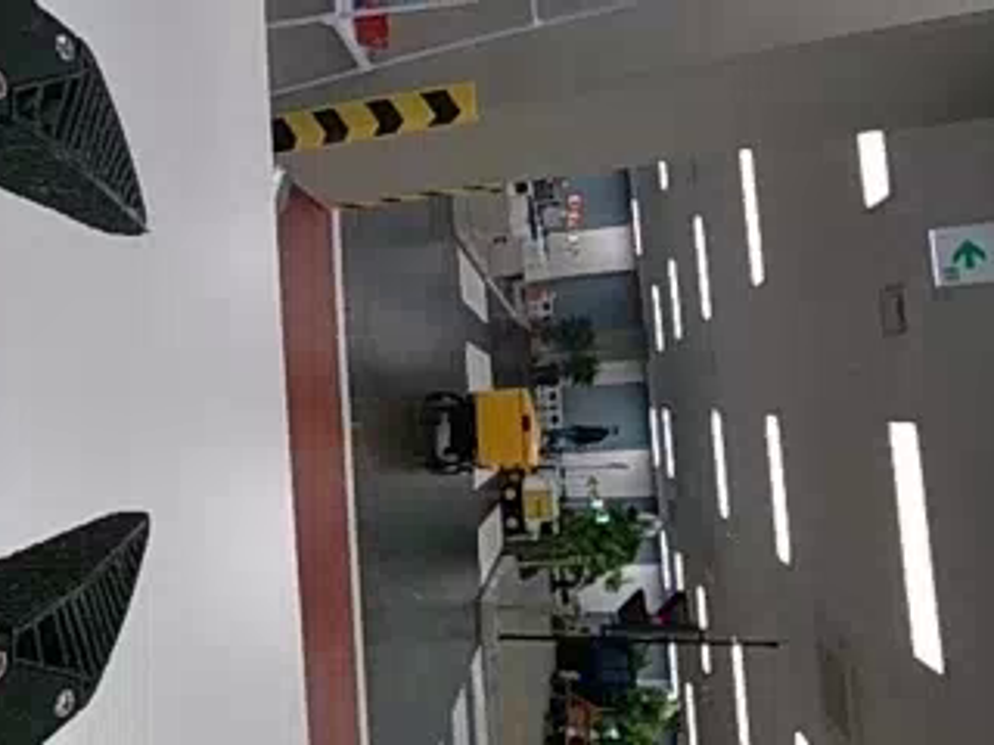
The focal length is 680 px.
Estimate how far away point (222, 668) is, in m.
0.431
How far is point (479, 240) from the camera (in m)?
7.796
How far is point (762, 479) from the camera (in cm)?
648.5
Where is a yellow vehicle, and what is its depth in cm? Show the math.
Position in the image: (486, 426)
Endpoints: (483, 392), (483, 467)
Span in pixels = 467 - 392 = 75 px
True span ≈ 52.8 cm
Depth = focal length * true span / span in pixels = 680 * 52.8 / 75 = 478.7 cm
